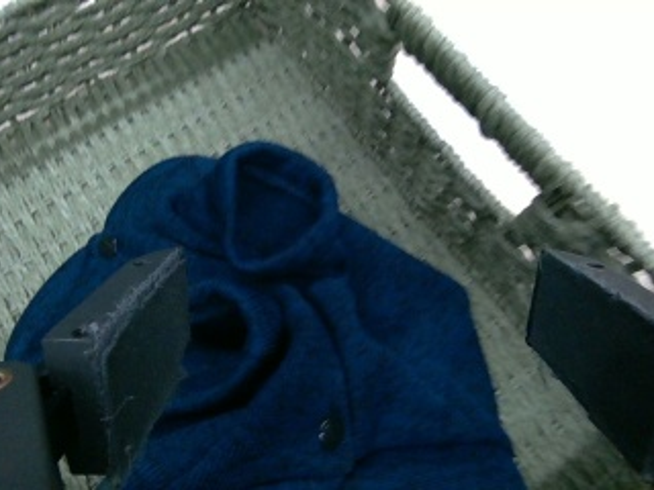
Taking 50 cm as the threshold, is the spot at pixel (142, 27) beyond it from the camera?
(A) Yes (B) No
B
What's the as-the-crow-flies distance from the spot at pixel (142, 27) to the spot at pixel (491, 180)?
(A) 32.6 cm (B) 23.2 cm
B
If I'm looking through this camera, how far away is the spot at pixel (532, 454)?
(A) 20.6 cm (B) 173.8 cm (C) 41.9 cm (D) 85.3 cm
A
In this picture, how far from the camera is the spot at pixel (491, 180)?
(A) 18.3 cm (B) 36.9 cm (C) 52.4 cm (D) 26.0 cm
D
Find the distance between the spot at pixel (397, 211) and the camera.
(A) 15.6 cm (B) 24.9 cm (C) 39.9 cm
B
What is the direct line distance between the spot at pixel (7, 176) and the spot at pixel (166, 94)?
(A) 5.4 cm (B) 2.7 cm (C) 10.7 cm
C
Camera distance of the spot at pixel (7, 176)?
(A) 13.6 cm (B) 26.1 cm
B
